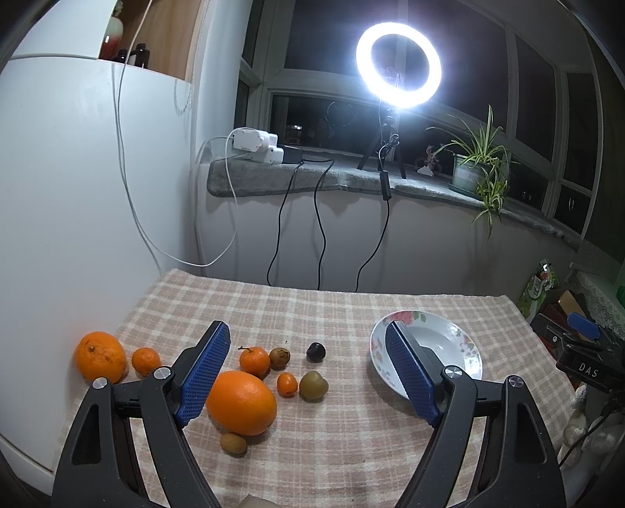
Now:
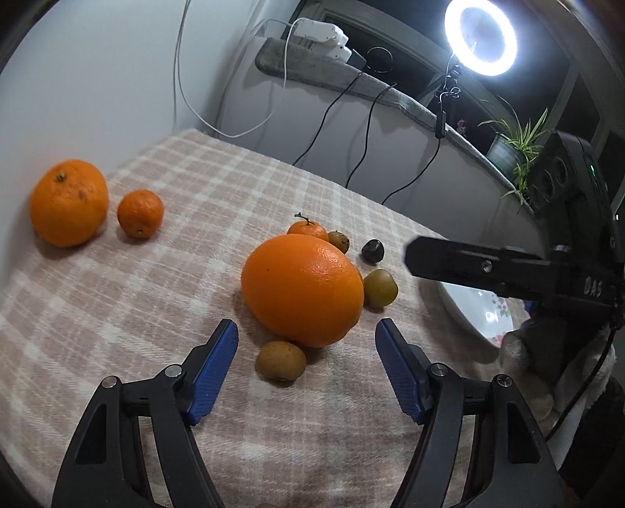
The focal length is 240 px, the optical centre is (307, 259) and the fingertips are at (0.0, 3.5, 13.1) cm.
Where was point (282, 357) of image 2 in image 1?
[227, 442]
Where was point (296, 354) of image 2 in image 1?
[236, 440]
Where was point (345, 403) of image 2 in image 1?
[279, 467]
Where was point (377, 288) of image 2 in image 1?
[310, 386]
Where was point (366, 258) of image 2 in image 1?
[310, 358]
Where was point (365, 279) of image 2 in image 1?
[300, 381]
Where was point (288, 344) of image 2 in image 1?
[233, 435]
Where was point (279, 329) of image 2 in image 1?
[225, 427]
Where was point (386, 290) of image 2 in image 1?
[317, 386]
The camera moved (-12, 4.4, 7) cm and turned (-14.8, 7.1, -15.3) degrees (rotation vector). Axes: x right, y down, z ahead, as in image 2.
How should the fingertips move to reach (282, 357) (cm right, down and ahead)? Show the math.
Same point in image 1: (227, 442)
Lens distortion: too large to triangulate
Depth ≈ 12.0 cm
Right of the camera ≈ -1.4 cm
Down from the camera ≈ 5.2 cm
From the fingertips = (right, down, depth) - fingertips = (-1.4, 5.2, 12.0) - (0.0, 3.5, 13.1) = (-1.4, 1.7, -1.1) cm
Is that point where the fingertips would close? maybe
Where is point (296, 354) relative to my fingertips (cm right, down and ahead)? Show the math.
Same point in image 1: (236, 440)
Lens distortion: too large to triangulate
Depth ≈ 12.4 cm
Right of the camera ≈ -0.6 cm
Down from the camera ≈ 5.2 cm
From the fingertips = (right, down, depth) - fingertips = (-0.6, 5.2, 12.4) - (0.0, 3.5, 13.1) = (-0.6, 1.7, -0.7) cm
Is that point where the fingertips would close? maybe
